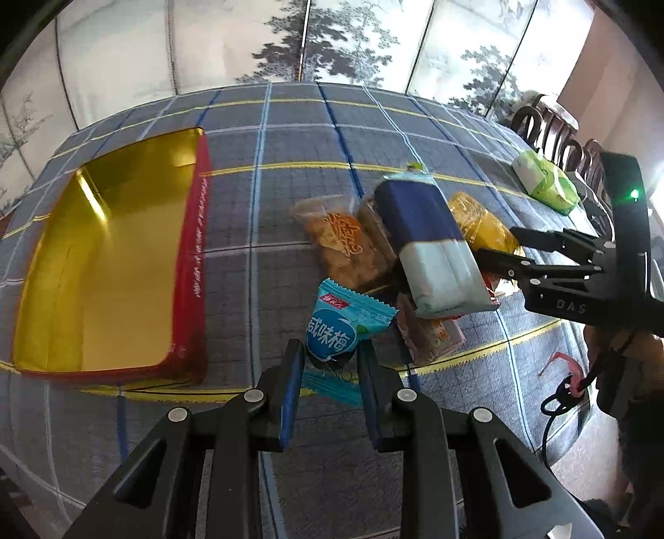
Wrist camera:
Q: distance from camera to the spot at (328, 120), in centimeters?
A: 32.2 cm.
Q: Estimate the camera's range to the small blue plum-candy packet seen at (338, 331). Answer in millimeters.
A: 108 mm.
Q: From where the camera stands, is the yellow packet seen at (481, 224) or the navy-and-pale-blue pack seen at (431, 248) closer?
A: The navy-and-pale-blue pack.
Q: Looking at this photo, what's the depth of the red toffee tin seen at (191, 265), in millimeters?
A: 142 mm.
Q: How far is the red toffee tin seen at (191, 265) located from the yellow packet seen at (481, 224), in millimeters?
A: 223 mm.
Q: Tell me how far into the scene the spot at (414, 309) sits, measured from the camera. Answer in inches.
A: 6.3 in.
